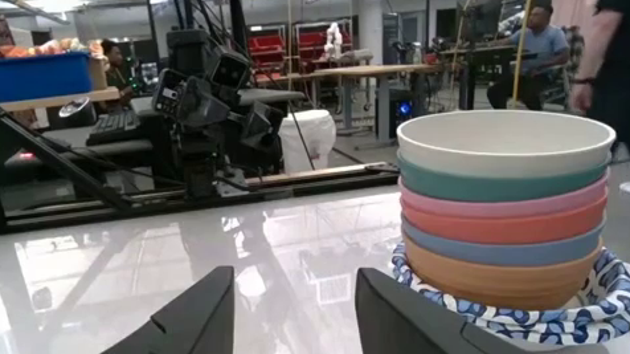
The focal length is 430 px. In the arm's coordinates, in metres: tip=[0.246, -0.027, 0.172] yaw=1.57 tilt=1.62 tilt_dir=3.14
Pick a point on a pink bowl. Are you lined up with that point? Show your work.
Pink bowl: pixel (560, 203)
Going straight down, the gripper lands: below the image
Error right in the image ≈ 0.197 m
Error up in the image ≈ 0.184 m
Image right, in the arm's axes = (cos(yaw), sin(yaw)) = (cos(1.57), sin(1.57)) = (0.001, 1.000)
Image up, in the arm's axes = (-sin(yaw), cos(yaw)) = (-1.000, 0.001)
Move = error right × image right + error up × image up = 0.197 × (0.001, 1.000) + 0.184 × (-1.000, 0.001) = (-0.184, 0.197) m
Target = tip + move = (0.246, -0.027) + (-0.184, 0.197) = (0.062, 0.170) m
Distance to move = √((-0.184)² + 0.197²) = 0.270 m
Lined up (within 0.02 m)? 0.270 ≥ 0.02, so no
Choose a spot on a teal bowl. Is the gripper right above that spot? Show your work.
Teal bowl: pixel (440, 184)
Going straight down, the gripper lands: below the image
Error right in the image ≈ 0.125 m
Error up in the image ≈ 0.214 m
Image right, in the arm's axes = (cos(yaw), sin(yaw)) = (cos(1.57), sin(1.57)) = (0.001, 1.000)
Image up, in the arm's axes = (-sin(yaw), cos(yaw)) = (-1.000, 0.001)
Move = error right × image right + error up × image up = 0.125 × (0.001, 1.000) + 0.214 × (-1.000, 0.001) = (-0.214, 0.125) m
Target = tip + move = (0.246, -0.027) + (-0.214, 0.125) = (0.032, 0.098) m
Distance to move = √((-0.214)² + 0.125²) = 0.248 m
Lined up (within 0.02 m)? 0.248 ≥ 0.02, so no
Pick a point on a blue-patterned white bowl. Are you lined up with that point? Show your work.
Blue-patterned white bowl: pixel (593, 322)
Going straight down, the gripper lands: below the image
Error right in the image ≈ 0.221 m
Error up in the image ≈ 0.169 m
Image right, in the arm's axes = (cos(yaw), sin(yaw)) = (cos(1.57), sin(1.57)) = (0.001, 1.000)
Image up, in the arm's axes = (-sin(yaw), cos(yaw)) = (-1.000, 0.001)
Move = error right × image right + error up × image up = 0.221 × (0.001, 1.000) + 0.169 × (-1.000, 0.001) = (-0.169, 0.221) m
Target = tip + move = (0.246, -0.027) + (-0.169, 0.221) = (0.077, 0.194) m
Distance to move = √((-0.169)² + 0.221²) = 0.278 m
Lined up (within 0.02 m)? 0.278 ≥ 0.02, so no
